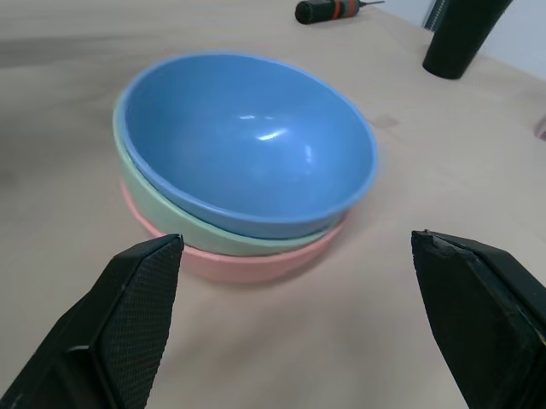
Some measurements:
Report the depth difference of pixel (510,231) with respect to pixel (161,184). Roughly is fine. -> 0.12 m
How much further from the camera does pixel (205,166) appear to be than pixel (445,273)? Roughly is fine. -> 0.16 m
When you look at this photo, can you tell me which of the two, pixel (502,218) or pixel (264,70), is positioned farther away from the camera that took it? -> pixel (502,218)
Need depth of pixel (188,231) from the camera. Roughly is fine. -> 0.16 m
